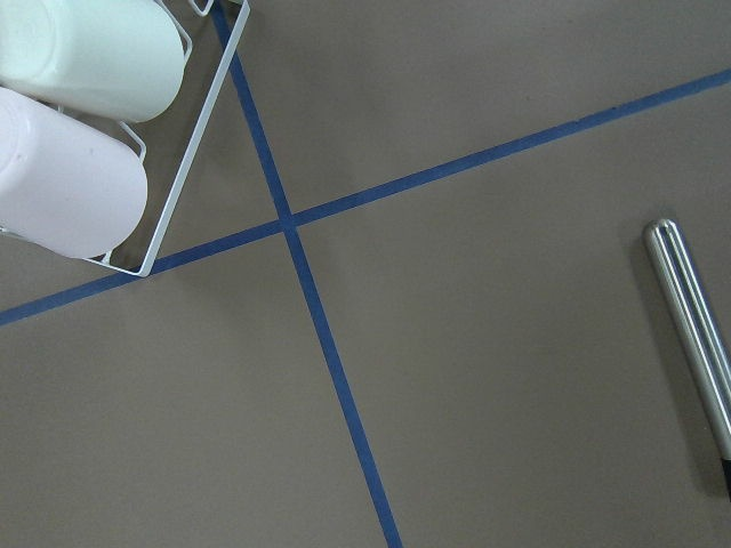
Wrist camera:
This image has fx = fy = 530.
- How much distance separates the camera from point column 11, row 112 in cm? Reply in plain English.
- From where the picture was taken, point column 11, row 112 is about 23.6 cm away.
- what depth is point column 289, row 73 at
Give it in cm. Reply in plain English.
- The photo places point column 289, row 73 at a depth of 40.7 cm.
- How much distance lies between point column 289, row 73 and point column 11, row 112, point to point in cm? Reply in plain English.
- A string stretched from point column 289, row 73 to point column 11, row 112 would measure 21.4 cm.
